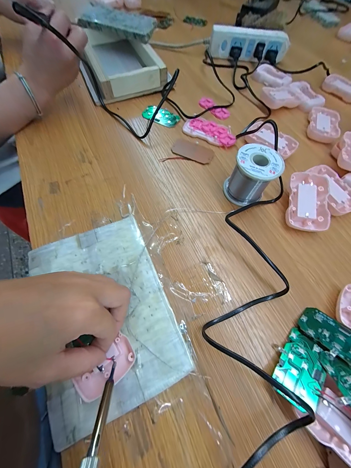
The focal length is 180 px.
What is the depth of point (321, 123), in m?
0.36
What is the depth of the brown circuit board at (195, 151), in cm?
32.8
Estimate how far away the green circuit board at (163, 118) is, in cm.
36.4
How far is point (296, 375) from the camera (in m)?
0.18
